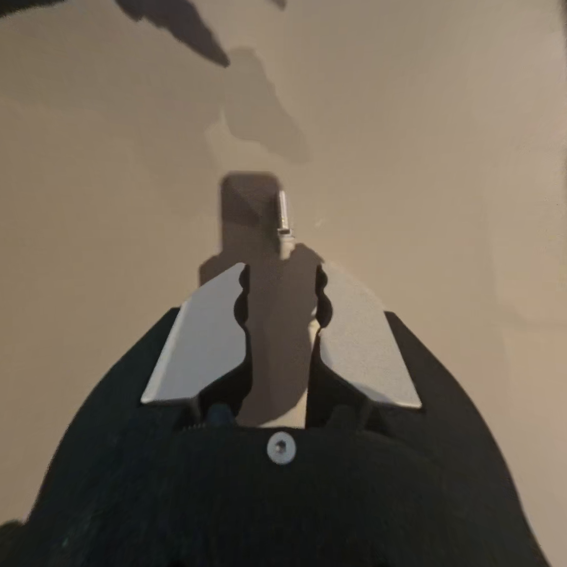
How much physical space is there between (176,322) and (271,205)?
136 millimetres

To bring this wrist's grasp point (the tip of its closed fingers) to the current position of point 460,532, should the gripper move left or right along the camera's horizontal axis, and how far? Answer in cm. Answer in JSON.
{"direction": "right", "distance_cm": 2.9}

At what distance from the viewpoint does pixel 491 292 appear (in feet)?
0.663

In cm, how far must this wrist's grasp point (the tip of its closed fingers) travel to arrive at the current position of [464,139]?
19.1

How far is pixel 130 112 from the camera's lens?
0.611 feet

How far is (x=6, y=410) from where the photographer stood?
195 millimetres

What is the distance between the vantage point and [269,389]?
7.93 inches

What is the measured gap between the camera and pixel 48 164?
0.611ft

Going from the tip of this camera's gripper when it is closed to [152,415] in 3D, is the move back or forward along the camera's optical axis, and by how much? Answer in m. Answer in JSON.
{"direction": "back", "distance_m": 0.085}

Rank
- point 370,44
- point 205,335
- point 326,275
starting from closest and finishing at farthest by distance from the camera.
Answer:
point 205,335 → point 326,275 → point 370,44

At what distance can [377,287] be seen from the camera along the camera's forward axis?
19.9 centimetres

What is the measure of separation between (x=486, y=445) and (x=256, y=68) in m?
0.255

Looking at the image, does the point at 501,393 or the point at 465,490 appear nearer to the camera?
the point at 465,490

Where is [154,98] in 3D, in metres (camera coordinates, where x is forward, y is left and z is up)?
(0.186, 0.101, 0.145)

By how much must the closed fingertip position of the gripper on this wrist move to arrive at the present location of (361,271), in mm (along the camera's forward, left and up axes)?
(55, -65, 1)

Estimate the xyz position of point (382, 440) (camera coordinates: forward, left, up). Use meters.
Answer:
(0.051, -0.021, -0.033)

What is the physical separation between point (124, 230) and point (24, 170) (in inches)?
3.45

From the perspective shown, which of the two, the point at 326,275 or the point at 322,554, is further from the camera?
the point at 326,275

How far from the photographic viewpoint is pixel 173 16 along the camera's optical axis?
184 millimetres

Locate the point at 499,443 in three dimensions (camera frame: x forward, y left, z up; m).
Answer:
(0.209, -0.190, -0.140)

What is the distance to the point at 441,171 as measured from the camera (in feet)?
0.643

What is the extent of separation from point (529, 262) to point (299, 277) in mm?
195

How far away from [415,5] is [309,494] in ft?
1.030

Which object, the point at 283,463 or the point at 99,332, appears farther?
the point at 99,332

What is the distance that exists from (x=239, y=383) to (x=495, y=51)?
1.018 ft

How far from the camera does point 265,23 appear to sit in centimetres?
18.6

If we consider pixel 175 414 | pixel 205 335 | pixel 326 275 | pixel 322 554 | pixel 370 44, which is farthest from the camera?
pixel 370 44
